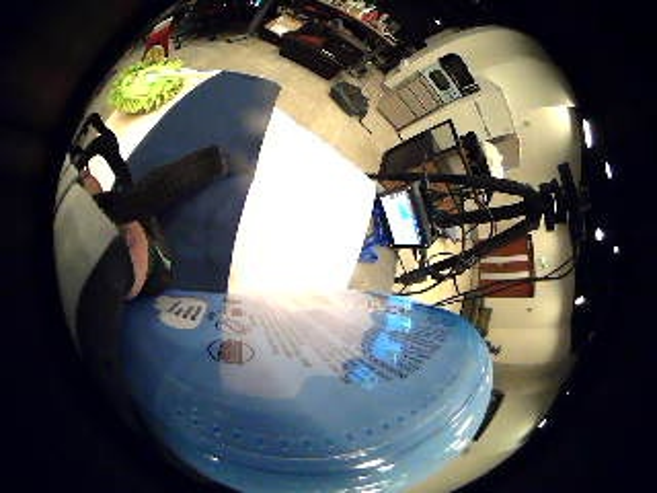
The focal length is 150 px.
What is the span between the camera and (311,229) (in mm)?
239

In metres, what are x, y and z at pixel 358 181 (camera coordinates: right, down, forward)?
(0.052, -0.116, 0.309)

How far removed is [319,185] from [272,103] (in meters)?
0.160

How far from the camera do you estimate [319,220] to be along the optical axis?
9.79 inches

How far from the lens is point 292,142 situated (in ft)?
0.751

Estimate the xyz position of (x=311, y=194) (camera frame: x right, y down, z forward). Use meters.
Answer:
(-0.036, -0.070, 0.244)

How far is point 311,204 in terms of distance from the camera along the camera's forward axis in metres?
0.242

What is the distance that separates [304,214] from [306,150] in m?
0.114

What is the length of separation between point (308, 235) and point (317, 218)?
0.101 ft

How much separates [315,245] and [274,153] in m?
0.159

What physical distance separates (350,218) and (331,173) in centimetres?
9.0

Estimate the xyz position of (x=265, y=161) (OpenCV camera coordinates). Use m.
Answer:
(-0.100, -0.113, 0.204)

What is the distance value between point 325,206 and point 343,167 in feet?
0.322

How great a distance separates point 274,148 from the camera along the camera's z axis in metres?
0.211

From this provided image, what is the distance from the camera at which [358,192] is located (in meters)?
0.305

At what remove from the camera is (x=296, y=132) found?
23.3cm

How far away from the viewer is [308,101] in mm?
896

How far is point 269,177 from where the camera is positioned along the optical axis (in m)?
0.207
